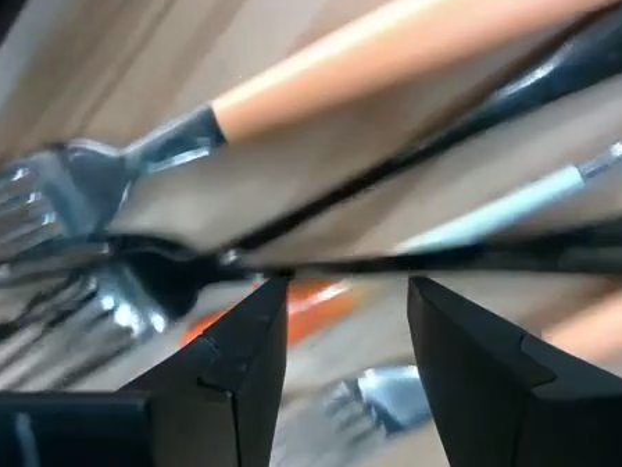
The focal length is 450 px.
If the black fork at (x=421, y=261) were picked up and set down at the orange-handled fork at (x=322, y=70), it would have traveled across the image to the left.
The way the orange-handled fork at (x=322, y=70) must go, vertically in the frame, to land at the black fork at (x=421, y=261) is down.
